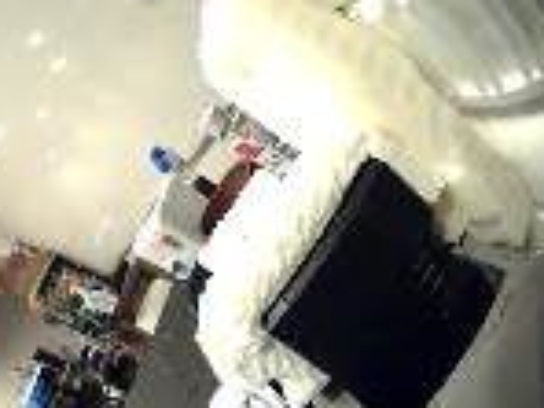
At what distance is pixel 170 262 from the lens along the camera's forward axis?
714mm

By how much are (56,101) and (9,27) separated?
320 millimetres

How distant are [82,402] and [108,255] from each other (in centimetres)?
317.0

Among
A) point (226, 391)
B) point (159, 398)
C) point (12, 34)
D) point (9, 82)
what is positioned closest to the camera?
point (226, 391)

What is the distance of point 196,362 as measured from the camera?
1.521ft

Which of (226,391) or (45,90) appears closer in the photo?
(226,391)

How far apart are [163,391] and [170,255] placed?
353mm

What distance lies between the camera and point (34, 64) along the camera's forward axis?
2.164 feet

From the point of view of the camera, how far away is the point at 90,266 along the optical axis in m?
1.91

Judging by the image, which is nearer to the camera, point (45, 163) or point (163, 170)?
point (163, 170)

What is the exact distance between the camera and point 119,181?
109.4cm

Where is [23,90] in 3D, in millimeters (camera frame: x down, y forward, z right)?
(-489, 724, -843)

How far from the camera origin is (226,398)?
0.31 metres

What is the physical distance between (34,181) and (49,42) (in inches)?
34.94

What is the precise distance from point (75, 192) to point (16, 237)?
4.525 feet

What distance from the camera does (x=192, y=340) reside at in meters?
0.53

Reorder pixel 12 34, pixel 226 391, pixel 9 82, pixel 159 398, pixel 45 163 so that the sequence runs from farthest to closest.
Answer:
pixel 45 163
pixel 9 82
pixel 12 34
pixel 159 398
pixel 226 391

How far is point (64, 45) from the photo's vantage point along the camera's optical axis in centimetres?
63.0

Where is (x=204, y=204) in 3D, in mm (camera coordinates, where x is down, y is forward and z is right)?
(-3, 822, -198)

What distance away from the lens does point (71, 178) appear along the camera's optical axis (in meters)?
1.09

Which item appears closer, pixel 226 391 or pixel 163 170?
pixel 226 391

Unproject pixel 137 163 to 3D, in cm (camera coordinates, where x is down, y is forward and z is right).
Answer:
(-17.5, 100.1, -50.4)

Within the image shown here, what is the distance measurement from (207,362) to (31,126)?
115.9 centimetres
